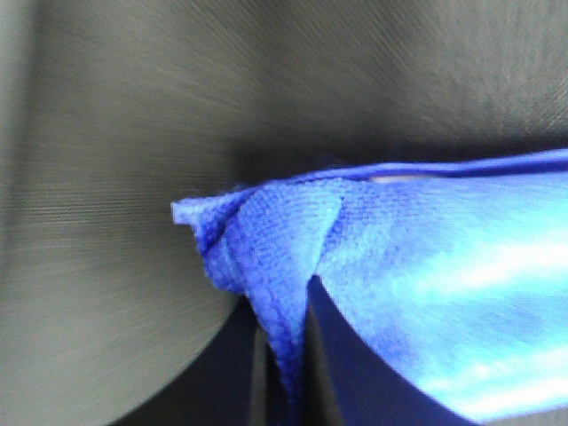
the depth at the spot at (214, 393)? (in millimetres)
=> Roughly 67 millimetres.
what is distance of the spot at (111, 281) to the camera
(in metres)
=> Around 0.17 metres.
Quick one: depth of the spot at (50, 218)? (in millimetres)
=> I'd estimate 160 millimetres.
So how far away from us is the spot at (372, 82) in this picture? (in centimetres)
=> Close to 15 centimetres.
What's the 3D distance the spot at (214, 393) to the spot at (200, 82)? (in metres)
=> Estimated: 0.11 metres.
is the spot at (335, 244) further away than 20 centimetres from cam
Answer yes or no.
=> No.
